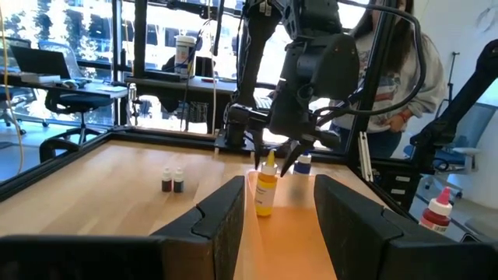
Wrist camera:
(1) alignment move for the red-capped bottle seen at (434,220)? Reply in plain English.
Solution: Getting the TCP in line with the red-capped bottle seen at (434,220) takes 268 mm to the right and 185 mm down.
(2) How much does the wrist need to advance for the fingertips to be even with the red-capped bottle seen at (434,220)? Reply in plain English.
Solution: Depth-wise, along the approach, the red-capped bottle seen at (434,220) lies in front of the fingers by 221 mm.
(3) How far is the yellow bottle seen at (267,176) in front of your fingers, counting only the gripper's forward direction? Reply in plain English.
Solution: In the pointing direction, the distance still to close between the jaws and the yellow bottle seen at (267,176) is 288 mm.
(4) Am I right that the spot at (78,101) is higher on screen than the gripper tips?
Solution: Yes.
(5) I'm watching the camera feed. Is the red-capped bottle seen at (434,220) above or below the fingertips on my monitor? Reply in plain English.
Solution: In the picture, the red-capped bottle seen at (434,220) is below the fingertips.
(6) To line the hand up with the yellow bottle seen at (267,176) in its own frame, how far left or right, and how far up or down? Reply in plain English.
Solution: The alignment correction needed for the yellow bottle seen at (267,176) in the tool frame is 16 mm to the right and 144 mm down.
